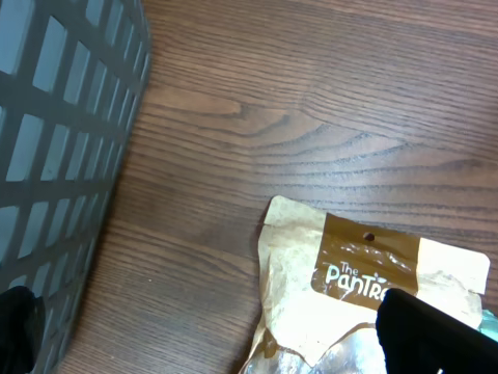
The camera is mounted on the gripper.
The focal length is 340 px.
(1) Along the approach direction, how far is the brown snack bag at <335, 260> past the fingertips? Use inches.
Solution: roughly 4.9 inches
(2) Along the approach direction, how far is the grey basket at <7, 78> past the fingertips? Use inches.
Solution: roughly 1.8 inches
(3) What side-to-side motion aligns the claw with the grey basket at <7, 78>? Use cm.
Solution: left by 6.3 centimeters
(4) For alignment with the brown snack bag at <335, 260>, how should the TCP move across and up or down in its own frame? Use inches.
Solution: right by 3.9 inches; down by 3.2 inches
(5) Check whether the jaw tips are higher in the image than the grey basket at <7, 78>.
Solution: no
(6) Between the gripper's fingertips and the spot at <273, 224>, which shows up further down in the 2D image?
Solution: the gripper's fingertips
